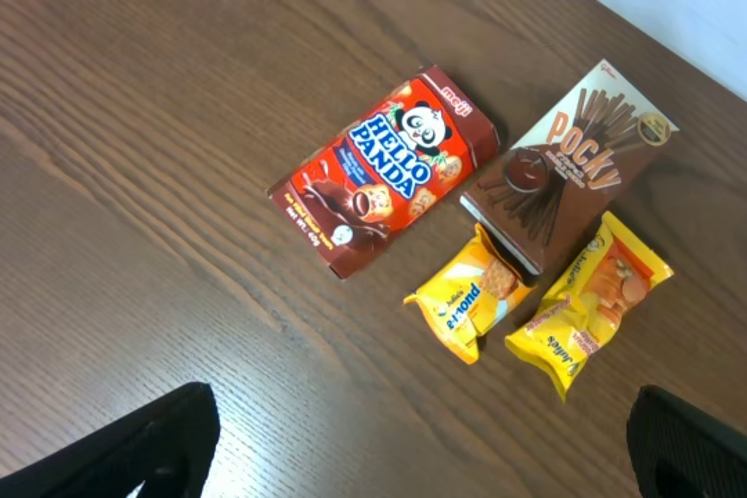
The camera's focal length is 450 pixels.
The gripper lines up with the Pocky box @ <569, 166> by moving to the right.
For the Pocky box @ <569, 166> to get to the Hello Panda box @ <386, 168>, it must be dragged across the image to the left.
